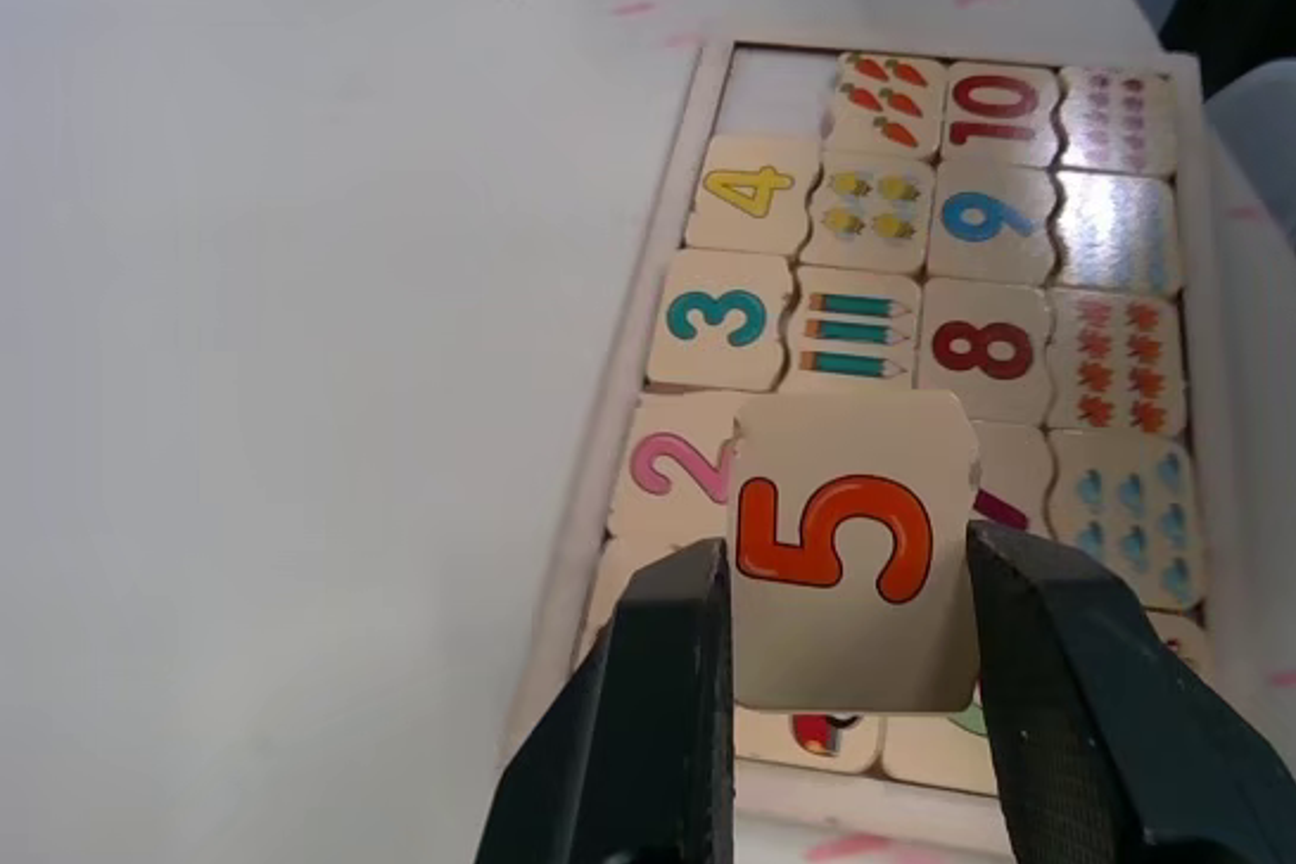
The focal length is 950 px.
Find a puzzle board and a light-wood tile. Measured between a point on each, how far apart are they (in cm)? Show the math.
Puzzle board: pixel (691, 207), depth ≈ 23.7 cm
Light-wood tile: pixel (853, 551), depth ≈ 10.0 cm
Offset in the image plane ≈ 7.7 cm
Depth offset = 23.7 − 10.0 = 13.7 cm
Distance = √(offset in the image plane² + depth offset²) = √(7.7² + 13.7²) = 15.7 cm
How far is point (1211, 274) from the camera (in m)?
0.220
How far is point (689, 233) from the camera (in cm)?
23.1
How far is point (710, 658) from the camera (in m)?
0.075
